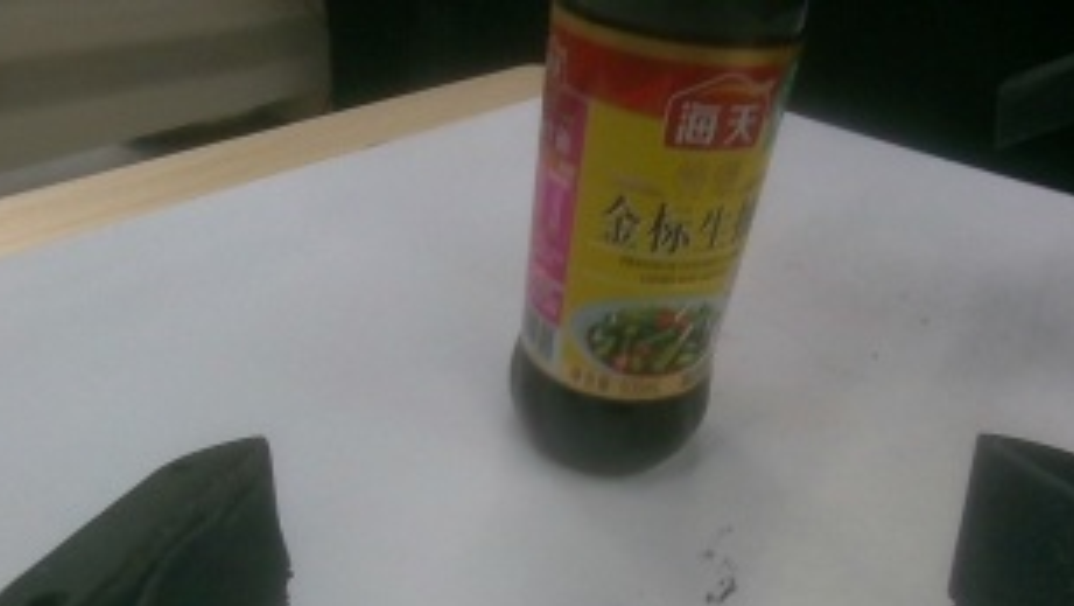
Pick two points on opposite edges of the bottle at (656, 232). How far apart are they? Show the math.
Actual size: about 5.5 cm
Edges: (534, 219), (743, 242)
Apparent size = sqrt((743 - 534)^2 + (242 - 219)^2) = 210 px
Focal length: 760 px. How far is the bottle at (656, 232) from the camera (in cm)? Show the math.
Distance from the camera = focal length * actual size / apparent size = 760 * 5.5 / 210 = 19.9 cm
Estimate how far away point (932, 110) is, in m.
0.569
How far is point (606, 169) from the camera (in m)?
0.180
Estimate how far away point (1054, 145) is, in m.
0.535
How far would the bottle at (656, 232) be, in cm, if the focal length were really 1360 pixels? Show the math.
Distance from the camera = focal length * actual size / apparent size = 1360 * 5.5 / 210 = 35.6 cm
